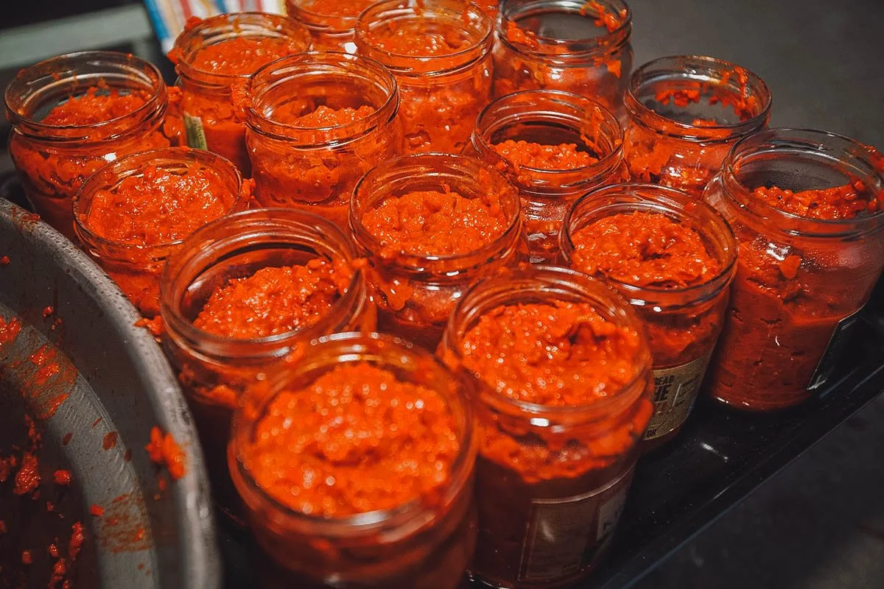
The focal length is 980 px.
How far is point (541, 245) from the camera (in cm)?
41.1
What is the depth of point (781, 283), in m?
0.394
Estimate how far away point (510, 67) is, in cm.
48.2
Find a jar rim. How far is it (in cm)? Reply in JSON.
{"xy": [376, 514], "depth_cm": 27.8}
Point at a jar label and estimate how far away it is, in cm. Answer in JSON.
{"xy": [570, 531], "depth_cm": 34.6}
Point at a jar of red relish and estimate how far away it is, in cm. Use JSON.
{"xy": [253, 311], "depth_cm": 35.6}
